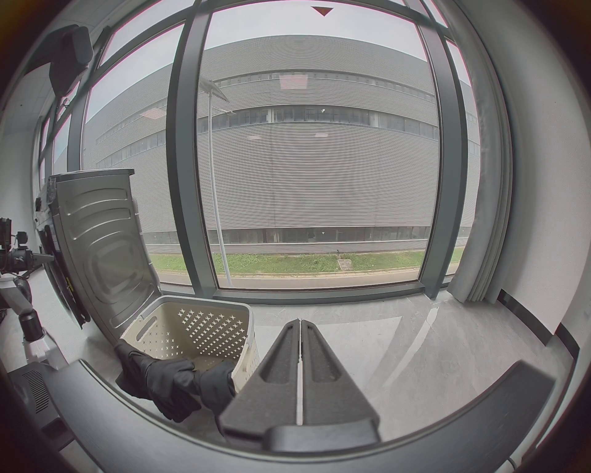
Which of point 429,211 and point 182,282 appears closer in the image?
point 429,211

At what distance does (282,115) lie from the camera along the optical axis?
65.4 centimetres

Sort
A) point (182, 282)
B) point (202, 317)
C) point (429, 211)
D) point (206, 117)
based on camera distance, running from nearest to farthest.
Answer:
1. point (202, 317)
2. point (206, 117)
3. point (429, 211)
4. point (182, 282)

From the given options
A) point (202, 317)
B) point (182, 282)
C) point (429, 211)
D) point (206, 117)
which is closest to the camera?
point (202, 317)

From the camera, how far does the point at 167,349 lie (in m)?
0.406

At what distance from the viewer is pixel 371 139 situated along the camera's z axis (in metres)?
0.689

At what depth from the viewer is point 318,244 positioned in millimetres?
883

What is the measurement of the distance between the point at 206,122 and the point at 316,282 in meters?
1.112

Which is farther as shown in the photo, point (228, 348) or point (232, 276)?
point (232, 276)

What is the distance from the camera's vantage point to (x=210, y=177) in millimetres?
747

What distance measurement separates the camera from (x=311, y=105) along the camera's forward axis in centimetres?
63.5

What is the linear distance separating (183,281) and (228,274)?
40.0 centimetres

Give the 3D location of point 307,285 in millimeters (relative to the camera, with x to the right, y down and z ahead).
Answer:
(70, 305, 977)

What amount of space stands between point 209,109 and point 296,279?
1063mm

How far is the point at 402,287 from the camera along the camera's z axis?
93.1 cm

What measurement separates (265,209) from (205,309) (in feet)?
1.784

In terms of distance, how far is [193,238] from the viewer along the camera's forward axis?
29.11 inches

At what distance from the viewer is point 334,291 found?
955 mm

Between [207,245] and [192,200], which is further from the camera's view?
[207,245]

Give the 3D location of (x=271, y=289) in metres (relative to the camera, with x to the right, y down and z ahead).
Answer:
(-0.158, 0.337, 0.982)

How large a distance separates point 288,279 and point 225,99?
1062mm

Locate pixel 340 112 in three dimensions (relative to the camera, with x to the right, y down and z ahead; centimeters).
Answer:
(21.5, -60.9, 64.6)

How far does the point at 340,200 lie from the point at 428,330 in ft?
2.791
